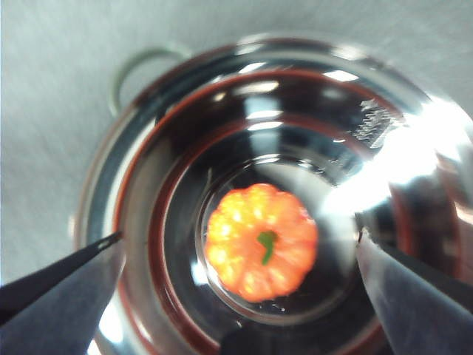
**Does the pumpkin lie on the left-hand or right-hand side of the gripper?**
right

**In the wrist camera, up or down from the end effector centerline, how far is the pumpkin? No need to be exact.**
4 cm down in the wrist view.

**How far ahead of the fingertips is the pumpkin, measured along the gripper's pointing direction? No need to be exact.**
Close to 6 cm.

